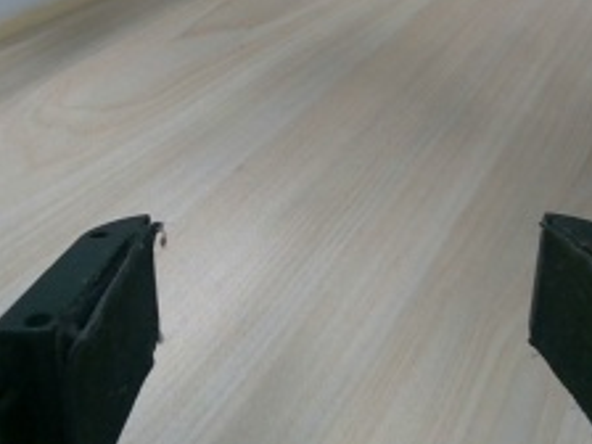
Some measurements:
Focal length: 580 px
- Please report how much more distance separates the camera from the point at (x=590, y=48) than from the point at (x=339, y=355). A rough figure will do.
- Around 16 cm, I think.
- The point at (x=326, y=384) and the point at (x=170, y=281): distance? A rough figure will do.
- Roughly 6 cm.
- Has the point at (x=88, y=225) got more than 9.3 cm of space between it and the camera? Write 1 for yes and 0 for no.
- 1
